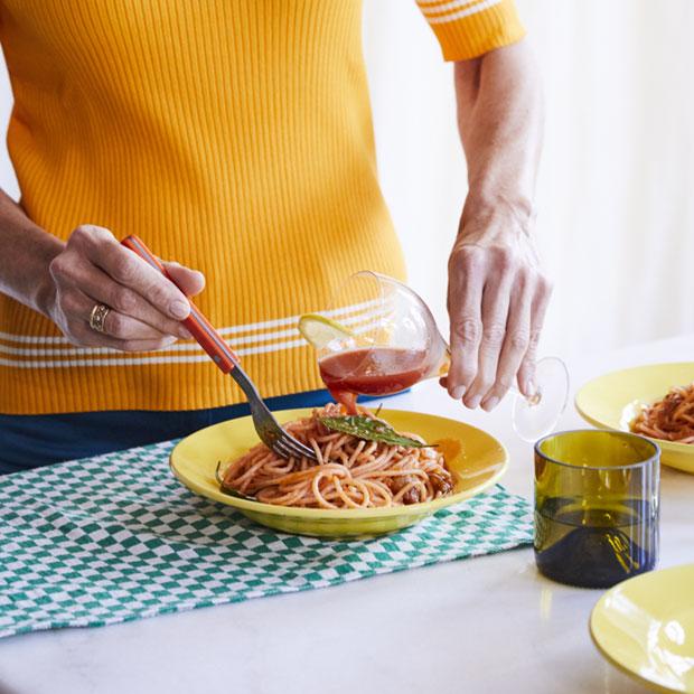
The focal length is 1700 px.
(1) Along the viewing direction, how far away is the drinking glass near <415, 350>, in m?
Solution: 1.21
(2) Is distance camera to the spot at <568, 543> smaller than 0.7 metres? True or false?
Solution: False
(3) What's the camera depth reading for the spaghetti with tomato sauce near <339, 470>, in m?
Solution: 1.18
(4) Range to the yellow rimmed plate near <341, 523>, in m?
Solution: 1.12
(5) Quick one: depth of the green glass tumbler near <596, 506>, in m?
Solution: 1.05
(6) I need to know which is nearer the camera, the spot at <409, 372> or the spot at <6, 343>.
Solution: spot at <409, 372>
(7) How far away from the viewer does the fork near <228, 366> sit, in m?
Solution: 1.21
